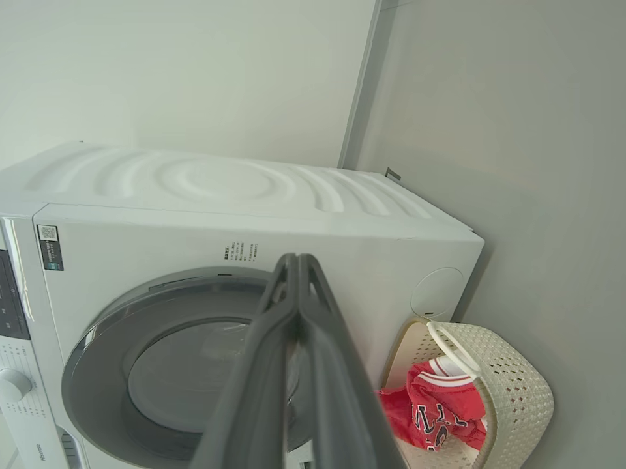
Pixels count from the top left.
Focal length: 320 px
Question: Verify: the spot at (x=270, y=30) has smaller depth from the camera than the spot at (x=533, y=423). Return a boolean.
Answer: False

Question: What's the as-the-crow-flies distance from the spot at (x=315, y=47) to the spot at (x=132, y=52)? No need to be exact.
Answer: 0.47 m

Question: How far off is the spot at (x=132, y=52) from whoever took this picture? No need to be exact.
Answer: 0.75 m

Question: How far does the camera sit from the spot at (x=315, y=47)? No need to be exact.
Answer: 0.85 m

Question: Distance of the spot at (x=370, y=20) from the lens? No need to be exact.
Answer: 0.86 m

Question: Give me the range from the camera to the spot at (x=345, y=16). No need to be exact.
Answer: 0.84 m

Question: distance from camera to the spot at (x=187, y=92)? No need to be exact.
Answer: 0.82 m

